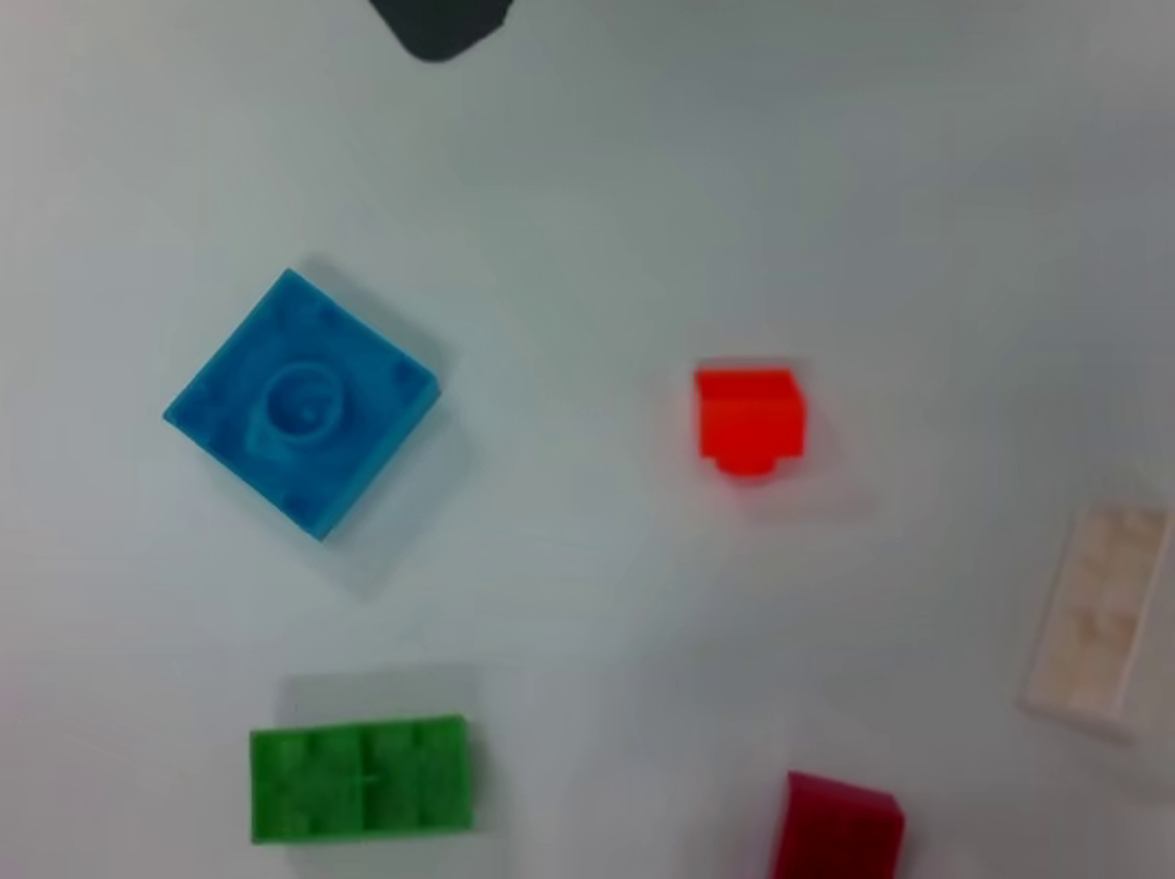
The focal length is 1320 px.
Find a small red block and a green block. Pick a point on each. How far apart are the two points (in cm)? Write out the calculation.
Small red block: pixel (753, 416), depth ≈ 20.0 cm
Green block: pixel (362, 781), depth ≈ 19.1 cm
Difference across the image ≈ 7.8 cm
Depth difference = 20.0 − 19.1 = 0.9 cm
Straight-line distance = √(difference across the image² + depth difference²) = √(7.8² + 0.9²) = 7.9 cm
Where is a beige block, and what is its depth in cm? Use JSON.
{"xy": [1092, 613], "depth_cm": 19.1}
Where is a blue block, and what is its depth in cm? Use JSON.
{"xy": [303, 403], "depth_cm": 21.0}
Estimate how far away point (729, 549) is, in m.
0.206
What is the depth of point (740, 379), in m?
0.207
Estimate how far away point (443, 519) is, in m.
0.212
